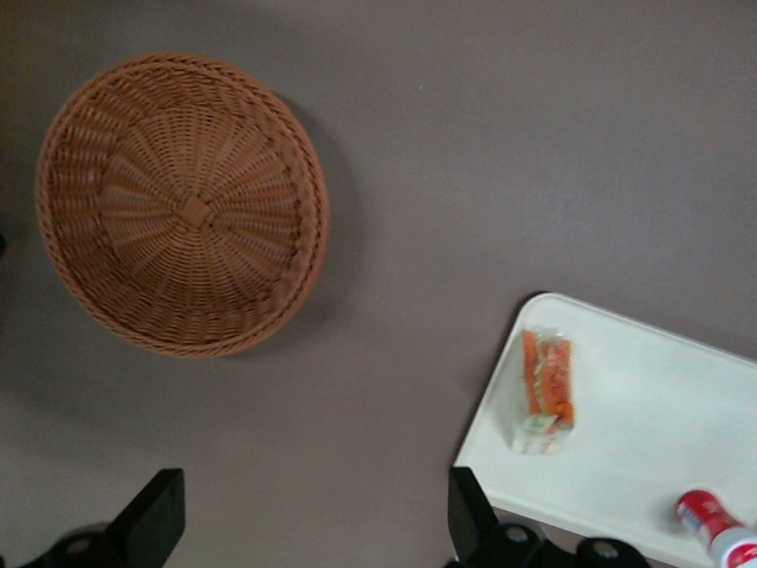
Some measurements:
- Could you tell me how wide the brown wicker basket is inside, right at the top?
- 27 centimeters
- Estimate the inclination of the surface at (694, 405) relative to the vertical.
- 89°
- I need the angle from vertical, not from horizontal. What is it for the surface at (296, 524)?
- 90°
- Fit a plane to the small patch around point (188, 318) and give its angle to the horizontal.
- 43°
